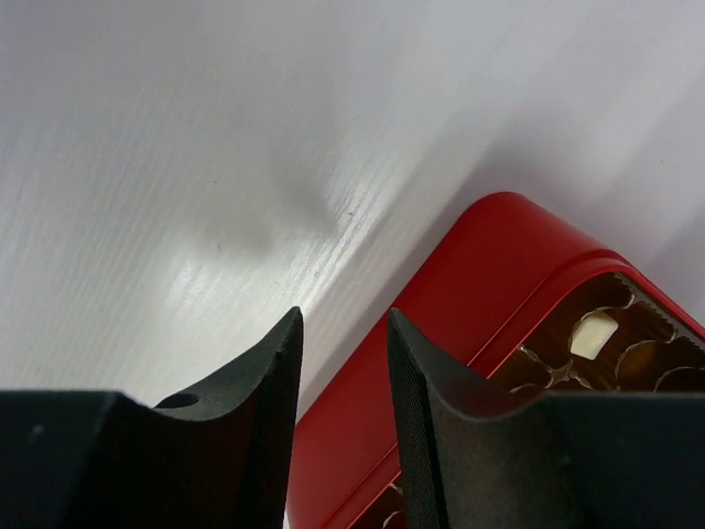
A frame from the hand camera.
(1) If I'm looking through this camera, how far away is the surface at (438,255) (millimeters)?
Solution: 179 mm
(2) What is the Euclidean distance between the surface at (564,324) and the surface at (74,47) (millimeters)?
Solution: 189 mm
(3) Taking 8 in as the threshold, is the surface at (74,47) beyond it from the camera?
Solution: no
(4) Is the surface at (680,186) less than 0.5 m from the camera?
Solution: yes
